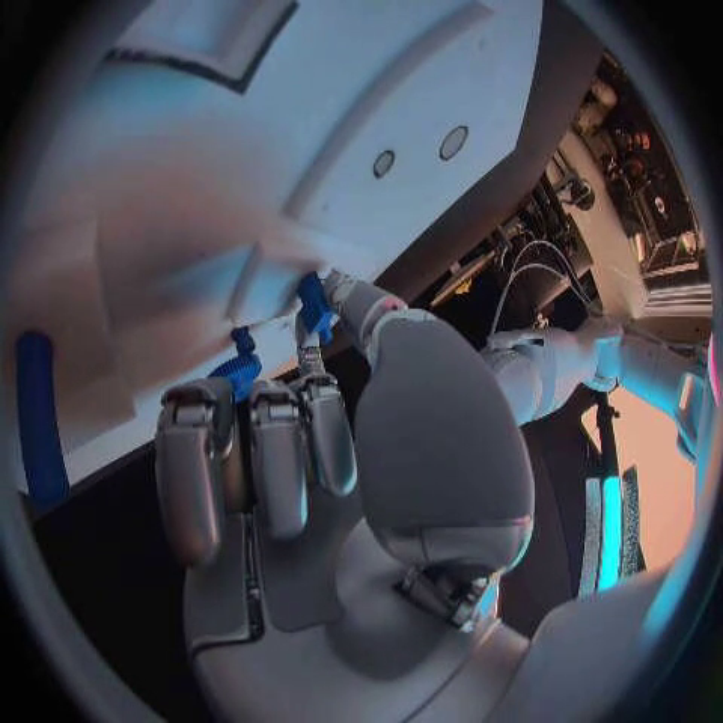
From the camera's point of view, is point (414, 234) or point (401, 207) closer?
point (401, 207)

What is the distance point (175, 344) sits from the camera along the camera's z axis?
0.089 m

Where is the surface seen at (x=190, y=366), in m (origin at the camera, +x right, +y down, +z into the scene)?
(-0.119, 0.003, 0.117)

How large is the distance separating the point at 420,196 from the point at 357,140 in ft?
0.266

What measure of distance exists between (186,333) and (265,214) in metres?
0.071

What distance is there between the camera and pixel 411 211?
0.441 ft

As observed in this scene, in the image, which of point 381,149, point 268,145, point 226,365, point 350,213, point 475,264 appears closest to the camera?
point 268,145

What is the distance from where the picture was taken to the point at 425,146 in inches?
3.08

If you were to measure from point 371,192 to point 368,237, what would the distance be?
39 millimetres

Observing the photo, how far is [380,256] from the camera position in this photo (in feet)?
0.569

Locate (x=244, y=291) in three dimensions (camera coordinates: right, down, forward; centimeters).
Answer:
(-5.9, -3.0, 9.6)

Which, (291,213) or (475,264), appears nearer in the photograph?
(291,213)

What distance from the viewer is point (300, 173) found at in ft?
0.215

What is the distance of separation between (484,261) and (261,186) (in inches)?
58.07

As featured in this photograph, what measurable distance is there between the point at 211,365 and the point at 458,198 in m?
0.255

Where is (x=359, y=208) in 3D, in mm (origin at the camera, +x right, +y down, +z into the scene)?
(2, -66, 98)

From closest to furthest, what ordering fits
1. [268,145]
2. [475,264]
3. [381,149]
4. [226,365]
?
[268,145] < [381,149] < [226,365] < [475,264]

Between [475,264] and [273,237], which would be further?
[475,264]

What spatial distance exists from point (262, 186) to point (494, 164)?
21.1cm

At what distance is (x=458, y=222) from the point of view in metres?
0.224

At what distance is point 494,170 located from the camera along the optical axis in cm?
14.5

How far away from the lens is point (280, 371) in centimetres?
28.9

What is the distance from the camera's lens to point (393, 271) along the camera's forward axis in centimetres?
24.6
